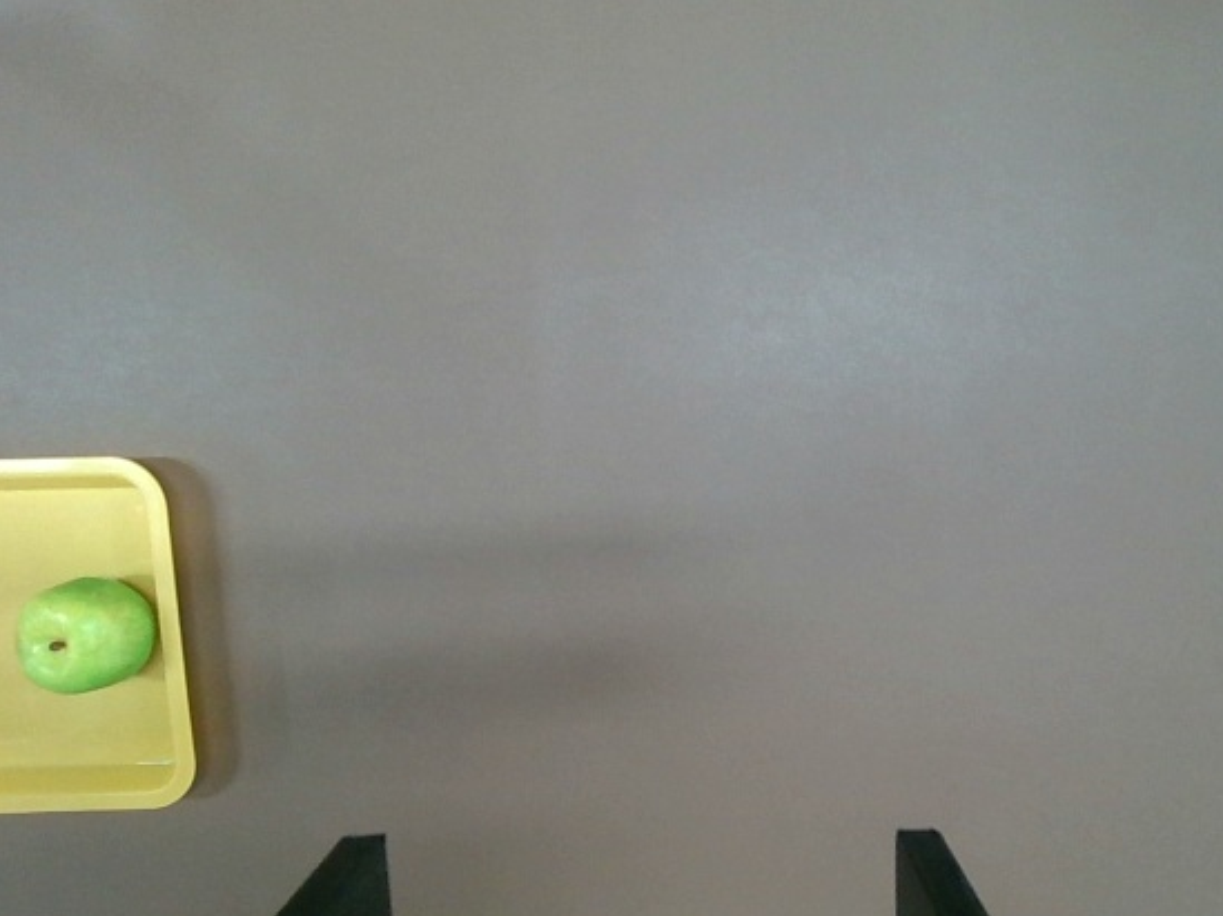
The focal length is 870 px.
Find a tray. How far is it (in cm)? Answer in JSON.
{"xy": [112, 747], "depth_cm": 66.2}
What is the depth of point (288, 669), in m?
0.655
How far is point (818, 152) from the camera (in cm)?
60.1
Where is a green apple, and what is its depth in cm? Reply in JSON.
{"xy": [87, 629], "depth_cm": 58.1}
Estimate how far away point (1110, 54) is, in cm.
59.0
